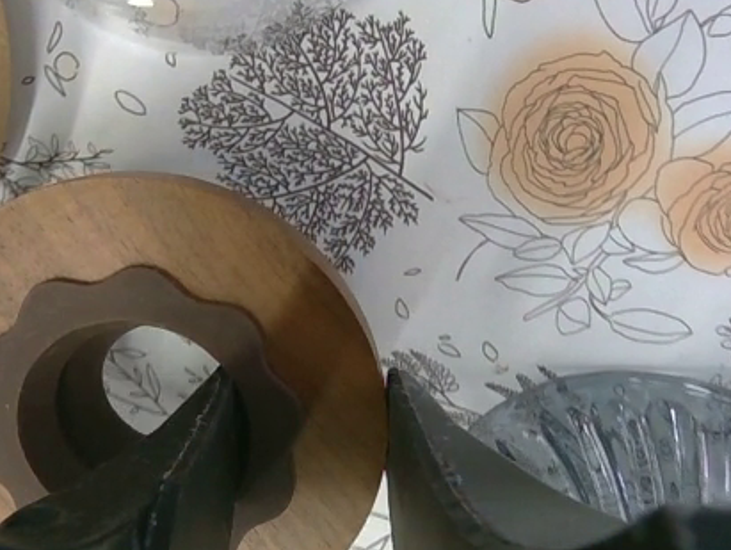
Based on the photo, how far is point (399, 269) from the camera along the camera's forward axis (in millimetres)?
171

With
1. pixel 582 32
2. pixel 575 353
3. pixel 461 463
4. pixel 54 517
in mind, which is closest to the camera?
pixel 54 517

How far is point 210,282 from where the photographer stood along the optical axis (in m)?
0.127

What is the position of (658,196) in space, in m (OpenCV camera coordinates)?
(0.068, -0.018, 0.167)

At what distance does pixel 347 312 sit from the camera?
0.130m

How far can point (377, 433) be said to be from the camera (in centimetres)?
13.7

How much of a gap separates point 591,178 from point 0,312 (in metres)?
0.131

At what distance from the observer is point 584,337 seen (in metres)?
0.177

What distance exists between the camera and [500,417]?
18.2 cm

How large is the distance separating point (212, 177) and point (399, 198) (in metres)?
0.044

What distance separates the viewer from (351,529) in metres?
0.141

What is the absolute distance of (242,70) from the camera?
0.157 m

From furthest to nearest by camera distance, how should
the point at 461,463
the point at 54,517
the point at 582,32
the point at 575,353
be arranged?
the point at 575,353 → the point at 582,32 → the point at 461,463 → the point at 54,517

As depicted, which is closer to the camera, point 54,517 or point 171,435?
point 54,517

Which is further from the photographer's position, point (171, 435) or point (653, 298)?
point (653, 298)

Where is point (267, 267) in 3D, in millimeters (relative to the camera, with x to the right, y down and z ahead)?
(-18, -1, 127)

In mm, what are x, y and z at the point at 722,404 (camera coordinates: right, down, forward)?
(91, 33, 182)

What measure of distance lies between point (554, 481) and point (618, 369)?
3.5cm

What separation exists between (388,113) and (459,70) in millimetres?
18

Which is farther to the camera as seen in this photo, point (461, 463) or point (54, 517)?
point (461, 463)

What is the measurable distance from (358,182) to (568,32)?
0.185ft

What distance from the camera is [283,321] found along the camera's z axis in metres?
0.130

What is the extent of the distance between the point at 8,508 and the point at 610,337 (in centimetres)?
14.4
